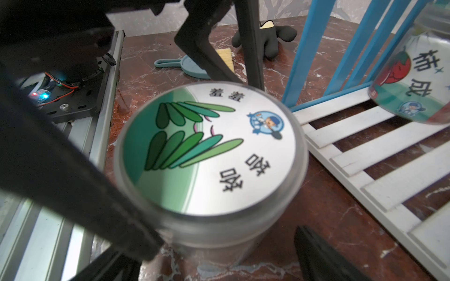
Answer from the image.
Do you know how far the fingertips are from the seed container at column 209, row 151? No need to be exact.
2 in

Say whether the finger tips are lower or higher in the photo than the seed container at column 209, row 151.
lower

